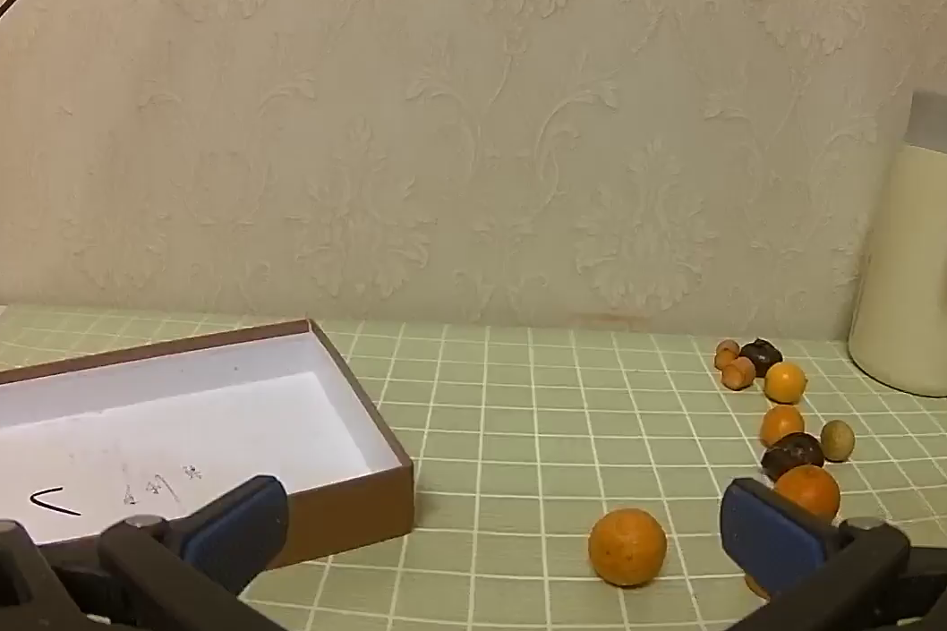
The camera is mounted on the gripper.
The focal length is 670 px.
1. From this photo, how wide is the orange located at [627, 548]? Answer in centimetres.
4.0 centimetres
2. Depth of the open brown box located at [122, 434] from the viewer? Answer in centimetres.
40.3 centimetres
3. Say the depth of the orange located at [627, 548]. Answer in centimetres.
30.9 centimetres
